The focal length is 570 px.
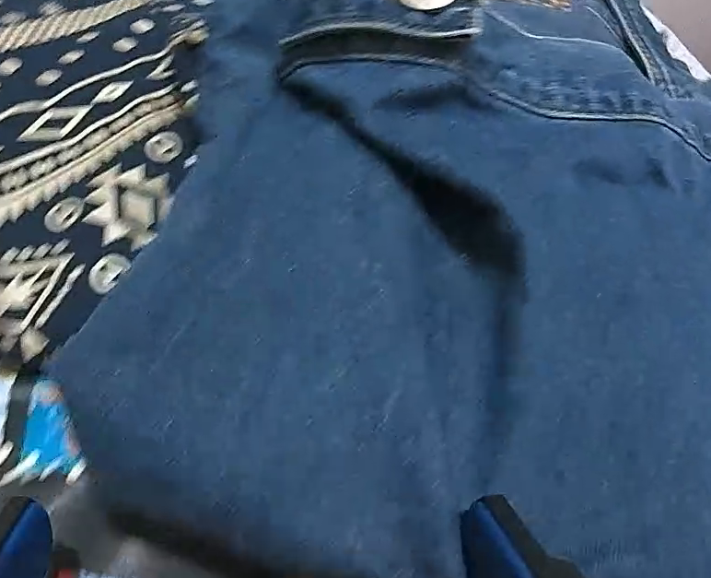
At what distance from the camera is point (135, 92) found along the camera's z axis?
0.679 feet

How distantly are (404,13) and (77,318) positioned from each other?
13.4cm

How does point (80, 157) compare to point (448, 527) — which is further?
point (80, 157)

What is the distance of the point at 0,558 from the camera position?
7.1cm

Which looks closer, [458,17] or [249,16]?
[458,17]

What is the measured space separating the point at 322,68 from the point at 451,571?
0.144 meters

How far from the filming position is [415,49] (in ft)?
0.510

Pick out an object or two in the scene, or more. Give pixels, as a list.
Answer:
- blue denim jacket (486, 275)

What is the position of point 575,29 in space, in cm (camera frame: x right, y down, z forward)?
(11.6, -13.3, 25.4)

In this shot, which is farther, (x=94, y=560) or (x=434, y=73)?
(x=434, y=73)

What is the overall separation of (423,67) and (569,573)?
0.136 metres

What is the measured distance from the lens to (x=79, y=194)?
0.576 ft

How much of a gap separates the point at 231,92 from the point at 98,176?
5.5 centimetres

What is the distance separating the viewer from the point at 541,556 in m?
0.085

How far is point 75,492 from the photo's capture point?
0.143 m

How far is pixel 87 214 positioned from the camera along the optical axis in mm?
172

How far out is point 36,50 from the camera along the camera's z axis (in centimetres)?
20.0

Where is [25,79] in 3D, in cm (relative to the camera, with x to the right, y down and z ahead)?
(-12.8, -8.9, 18.9)
